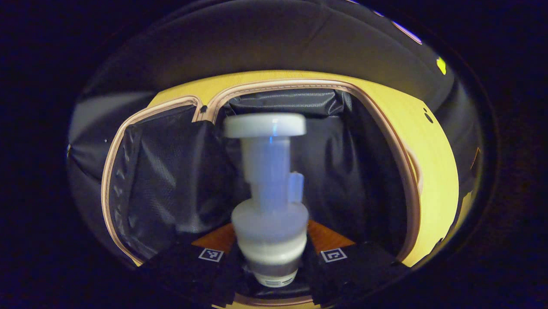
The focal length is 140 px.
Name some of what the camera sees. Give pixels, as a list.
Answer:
- open suitcase (434, 171)
- pale pump bottle (270, 193)

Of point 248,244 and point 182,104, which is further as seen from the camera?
point 182,104

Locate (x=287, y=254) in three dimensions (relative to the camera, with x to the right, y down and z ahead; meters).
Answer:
(0.008, 0.073, 0.068)

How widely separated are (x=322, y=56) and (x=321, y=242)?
0.387 metres

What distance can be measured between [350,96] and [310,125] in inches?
3.56

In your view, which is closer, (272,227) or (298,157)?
(272,227)

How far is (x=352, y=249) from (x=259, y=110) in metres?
0.213

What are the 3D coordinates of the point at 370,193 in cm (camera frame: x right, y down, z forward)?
(13.8, 6.4, 15.9)

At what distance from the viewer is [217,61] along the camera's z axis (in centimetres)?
24.2

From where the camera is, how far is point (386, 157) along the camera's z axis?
0.137 meters

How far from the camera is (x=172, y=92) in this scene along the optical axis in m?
0.300

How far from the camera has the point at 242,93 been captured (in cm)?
18.6

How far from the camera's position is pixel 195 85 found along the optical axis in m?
0.303

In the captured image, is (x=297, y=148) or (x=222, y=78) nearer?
(x=297, y=148)

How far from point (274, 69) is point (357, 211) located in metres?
0.398

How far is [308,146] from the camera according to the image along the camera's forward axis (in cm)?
19.5

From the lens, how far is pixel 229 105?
185 millimetres

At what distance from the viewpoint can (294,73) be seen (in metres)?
0.310
